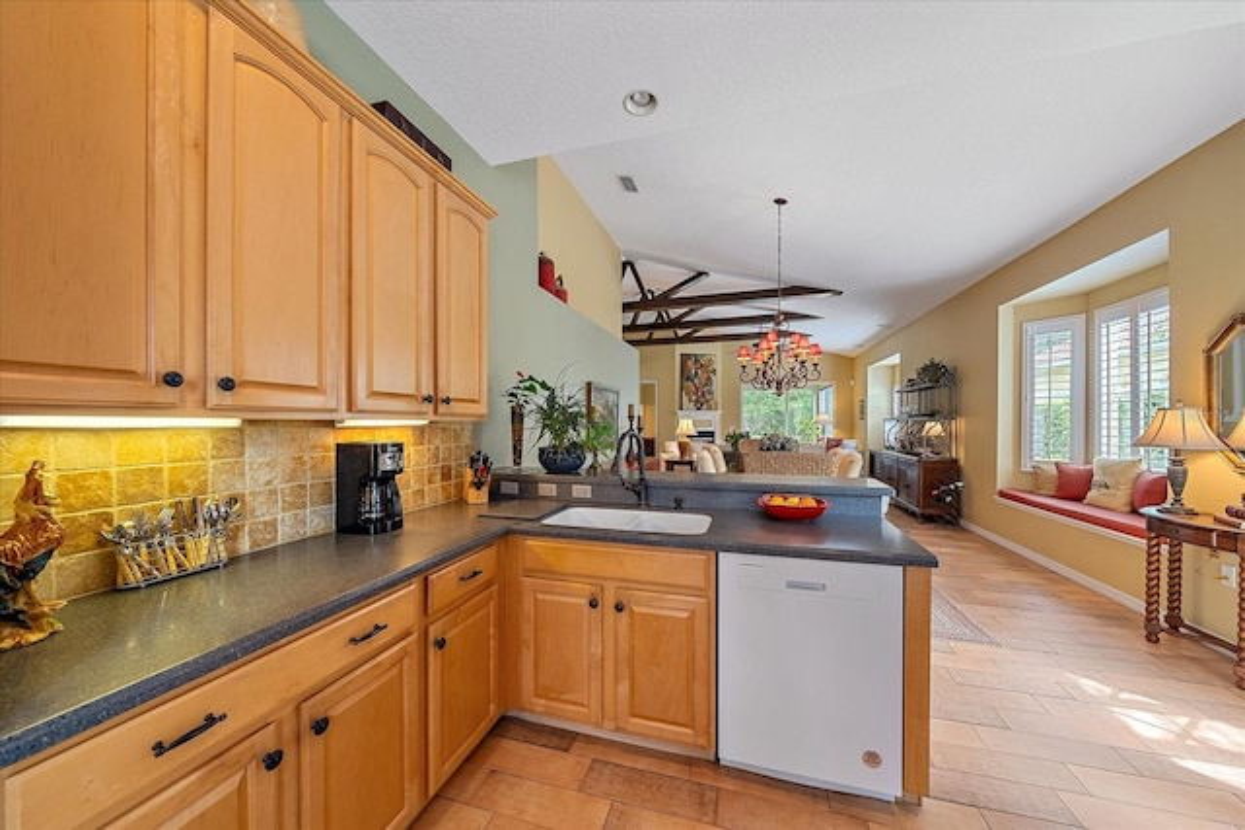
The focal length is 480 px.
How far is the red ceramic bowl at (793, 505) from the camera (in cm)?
201.4
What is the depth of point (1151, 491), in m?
3.709
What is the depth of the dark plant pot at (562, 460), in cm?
258.6
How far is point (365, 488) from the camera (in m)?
1.789
